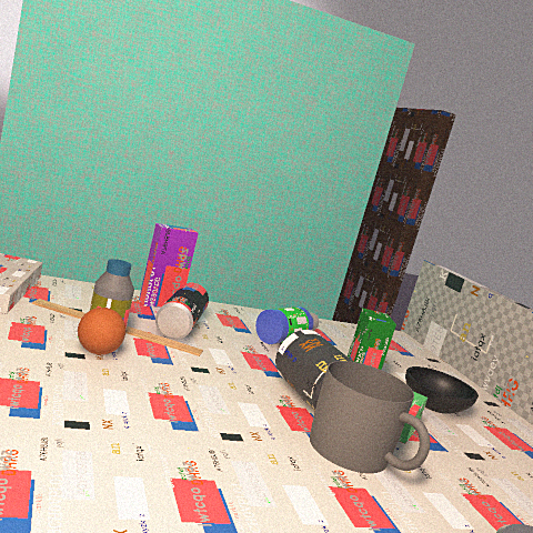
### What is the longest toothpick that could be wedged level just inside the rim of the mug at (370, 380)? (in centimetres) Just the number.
9

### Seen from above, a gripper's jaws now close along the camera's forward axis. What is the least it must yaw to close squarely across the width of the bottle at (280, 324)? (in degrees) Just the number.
50

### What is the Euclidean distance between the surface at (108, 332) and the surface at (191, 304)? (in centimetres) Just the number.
17

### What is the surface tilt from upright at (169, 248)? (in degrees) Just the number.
0

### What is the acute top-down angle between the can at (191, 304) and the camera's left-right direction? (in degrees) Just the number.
85

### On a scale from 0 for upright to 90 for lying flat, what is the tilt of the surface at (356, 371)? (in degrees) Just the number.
0

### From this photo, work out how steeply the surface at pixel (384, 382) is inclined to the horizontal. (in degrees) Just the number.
90

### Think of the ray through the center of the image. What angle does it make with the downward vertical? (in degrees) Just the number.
78

